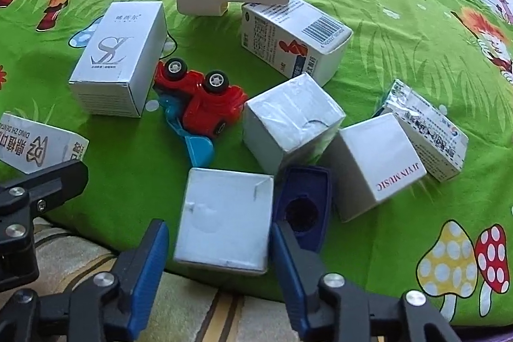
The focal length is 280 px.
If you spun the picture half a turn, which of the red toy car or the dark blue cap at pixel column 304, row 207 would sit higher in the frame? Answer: the dark blue cap
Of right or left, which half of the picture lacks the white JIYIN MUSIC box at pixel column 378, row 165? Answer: left
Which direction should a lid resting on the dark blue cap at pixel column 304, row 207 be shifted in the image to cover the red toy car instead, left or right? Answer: left
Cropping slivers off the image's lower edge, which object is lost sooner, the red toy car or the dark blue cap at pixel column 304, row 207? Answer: the dark blue cap
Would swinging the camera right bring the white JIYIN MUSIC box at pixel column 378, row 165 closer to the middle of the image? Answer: yes
